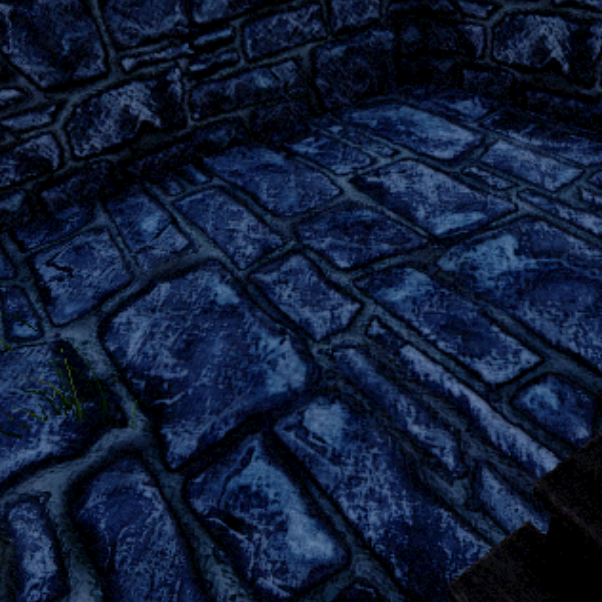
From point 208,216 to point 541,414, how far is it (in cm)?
279

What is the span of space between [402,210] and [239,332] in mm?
1696

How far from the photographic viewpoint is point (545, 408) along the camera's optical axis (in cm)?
324

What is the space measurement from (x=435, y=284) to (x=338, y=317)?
0.67m

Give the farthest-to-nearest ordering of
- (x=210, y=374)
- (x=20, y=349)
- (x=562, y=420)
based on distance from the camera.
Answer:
1. (x=20, y=349)
2. (x=210, y=374)
3. (x=562, y=420)

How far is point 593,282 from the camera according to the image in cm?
389

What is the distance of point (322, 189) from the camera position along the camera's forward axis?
503 cm

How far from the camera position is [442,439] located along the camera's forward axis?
315 centimetres

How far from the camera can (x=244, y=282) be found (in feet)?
13.7

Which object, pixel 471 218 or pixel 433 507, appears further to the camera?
pixel 471 218

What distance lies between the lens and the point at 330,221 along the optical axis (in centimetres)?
464

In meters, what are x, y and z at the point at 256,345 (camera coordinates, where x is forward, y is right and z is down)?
(3.71, -0.28, 0.24)

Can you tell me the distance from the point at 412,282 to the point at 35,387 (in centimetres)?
239

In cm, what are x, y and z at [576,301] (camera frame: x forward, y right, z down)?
(378, 159, -3)

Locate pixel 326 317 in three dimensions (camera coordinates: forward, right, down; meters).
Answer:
(3.85, 0.15, 0.07)

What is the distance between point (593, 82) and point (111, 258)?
424cm

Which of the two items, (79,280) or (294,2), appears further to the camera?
(294,2)

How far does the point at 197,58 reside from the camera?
5078 mm

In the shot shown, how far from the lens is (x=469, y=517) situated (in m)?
2.85

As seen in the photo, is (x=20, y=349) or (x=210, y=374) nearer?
(x=210, y=374)

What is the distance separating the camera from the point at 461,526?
2.82m

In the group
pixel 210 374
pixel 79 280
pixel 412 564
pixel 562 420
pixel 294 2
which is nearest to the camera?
pixel 412 564

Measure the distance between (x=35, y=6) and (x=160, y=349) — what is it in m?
2.76
